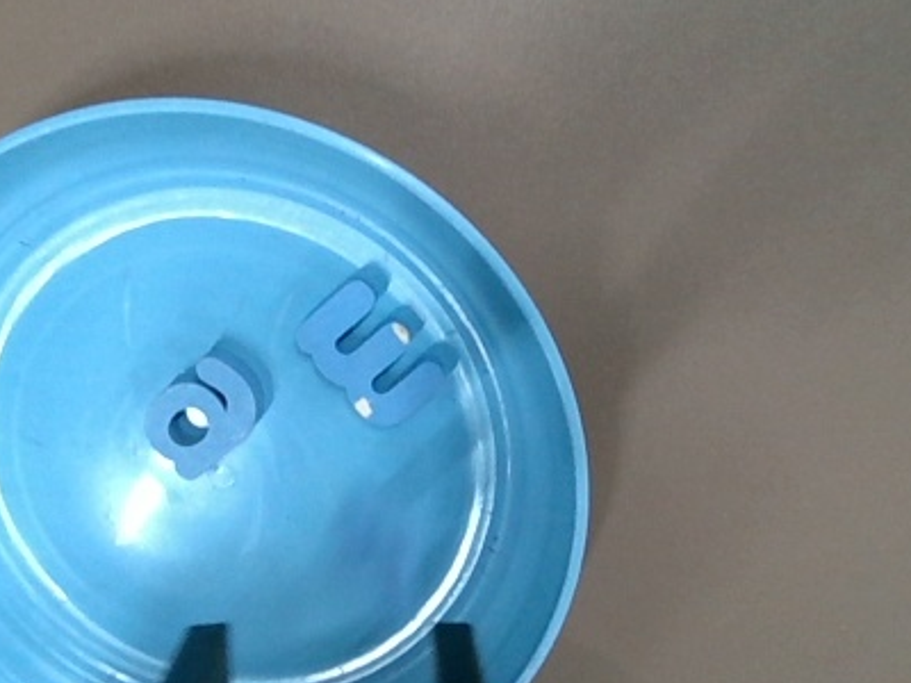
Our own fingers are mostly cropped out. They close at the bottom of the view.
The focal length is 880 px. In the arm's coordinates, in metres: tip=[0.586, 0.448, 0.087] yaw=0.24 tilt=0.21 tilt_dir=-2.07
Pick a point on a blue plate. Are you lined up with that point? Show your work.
Blue plate: at (181, 367)
Going straight down, the gripper lands at: (384, 487)
Gap right in the image: about -0.056 m
Gap up in the image: about 0.033 m
Image right, in the arm's axes = (cos(yaw), sin(yaw)) = (cos(0.24), sin(0.24)) = (0.971, 0.238)
Image up, in the arm's axes = (-sin(yaw), cos(yaw)) = (-0.238, 0.971)
Move = gap right * image right + gap up * image up = -0.056 * (0.971, 0.238) + 0.033 * (-0.238, 0.971) = (-0.062, 0.019) m
Target = tip + move = (0.586, 0.448) + (-0.062, 0.019) = (0.524, 0.467) m
Distance to move = sqrt((-0.062)^2 + 0.019^2) = 0.065 m
Lined up (within 0.02 m)? 0.065 >= 0.02, so no
